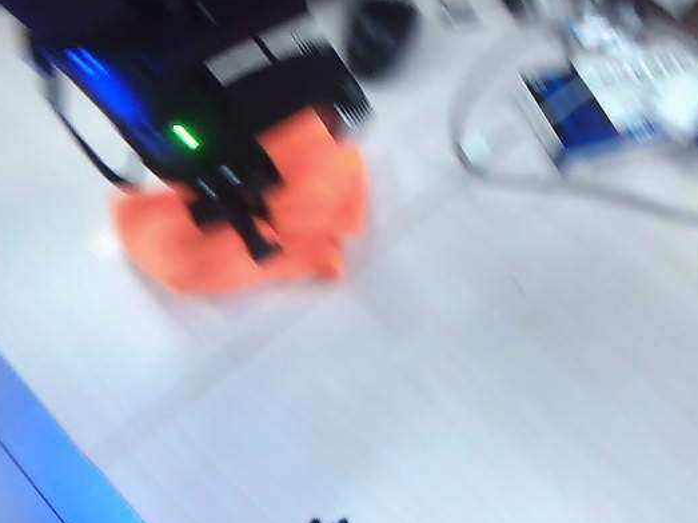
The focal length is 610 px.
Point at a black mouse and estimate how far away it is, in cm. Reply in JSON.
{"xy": [379, 32], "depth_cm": 51.9}
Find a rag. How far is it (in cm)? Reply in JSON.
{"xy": [318, 194], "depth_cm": 39.9}
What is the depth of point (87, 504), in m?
1.058
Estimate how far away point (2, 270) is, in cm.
41.2
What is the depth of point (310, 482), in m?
0.374
